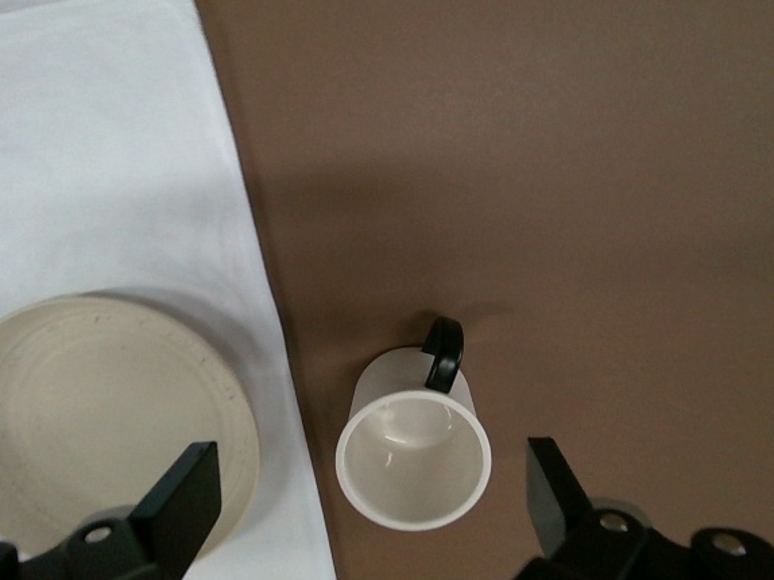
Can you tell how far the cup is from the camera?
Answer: 40.1 centimetres
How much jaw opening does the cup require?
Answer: 8.6 centimetres
